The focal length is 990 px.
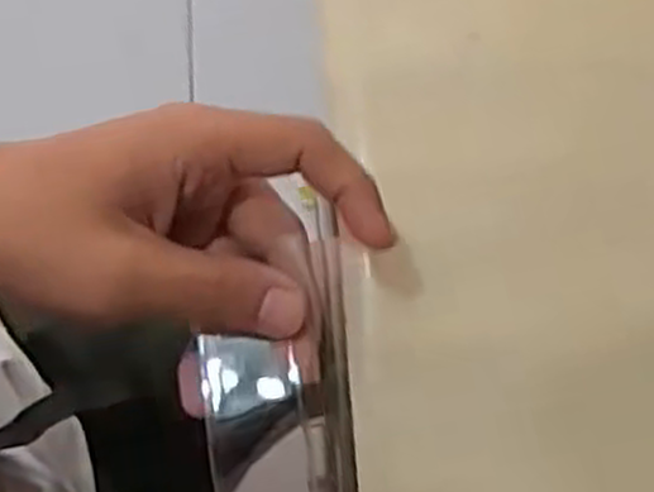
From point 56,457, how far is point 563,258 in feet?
1.109

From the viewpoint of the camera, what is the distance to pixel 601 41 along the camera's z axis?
0.361m

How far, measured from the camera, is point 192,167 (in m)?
0.303

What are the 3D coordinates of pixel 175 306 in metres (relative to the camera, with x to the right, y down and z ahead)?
(-0.046, 0.018, 0.305)

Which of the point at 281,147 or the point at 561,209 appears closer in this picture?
the point at 281,147

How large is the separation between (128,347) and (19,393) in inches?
2.55

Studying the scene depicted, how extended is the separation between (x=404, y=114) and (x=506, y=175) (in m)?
0.044

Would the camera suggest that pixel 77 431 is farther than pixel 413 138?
Yes

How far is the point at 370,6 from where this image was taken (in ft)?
1.236

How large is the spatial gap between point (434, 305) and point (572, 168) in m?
0.071

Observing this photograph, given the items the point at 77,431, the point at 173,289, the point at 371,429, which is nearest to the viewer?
the point at 173,289

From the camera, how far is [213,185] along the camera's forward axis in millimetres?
312

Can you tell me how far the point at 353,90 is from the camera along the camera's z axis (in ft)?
1.217

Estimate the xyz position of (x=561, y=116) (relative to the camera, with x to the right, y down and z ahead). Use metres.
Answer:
(0.086, -0.047, 0.358)

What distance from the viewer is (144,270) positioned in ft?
0.984

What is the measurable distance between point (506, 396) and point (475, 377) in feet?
0.042

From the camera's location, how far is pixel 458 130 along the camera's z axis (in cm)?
36.2

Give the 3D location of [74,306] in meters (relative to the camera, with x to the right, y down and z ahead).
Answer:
(-0.076, 0.018, 0.302)

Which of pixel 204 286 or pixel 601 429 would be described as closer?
pixel 204 286

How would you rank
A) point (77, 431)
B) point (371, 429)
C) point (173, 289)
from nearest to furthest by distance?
point (173, 289) → point (371, 429) → point (77, 431)

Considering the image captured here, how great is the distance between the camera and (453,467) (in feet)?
1.139

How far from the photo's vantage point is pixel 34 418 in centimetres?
53.0

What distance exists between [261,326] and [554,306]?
0.359ft
